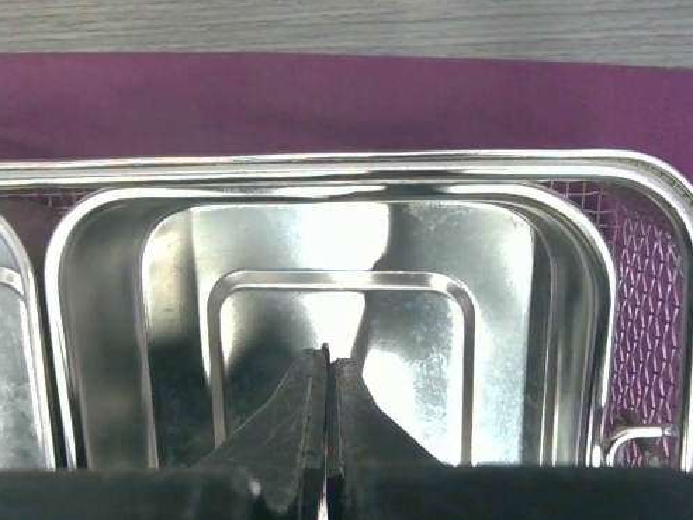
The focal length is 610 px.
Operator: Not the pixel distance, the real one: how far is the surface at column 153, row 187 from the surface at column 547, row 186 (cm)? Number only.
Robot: 10.2
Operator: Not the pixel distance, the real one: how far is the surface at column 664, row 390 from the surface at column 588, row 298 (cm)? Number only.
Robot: 3.9
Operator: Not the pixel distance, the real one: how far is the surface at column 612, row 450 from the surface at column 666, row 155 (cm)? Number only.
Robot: 9.8
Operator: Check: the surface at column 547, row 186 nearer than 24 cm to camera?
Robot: yes
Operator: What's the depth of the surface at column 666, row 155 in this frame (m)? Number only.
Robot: 0.193
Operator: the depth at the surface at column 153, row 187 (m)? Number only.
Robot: 0.156
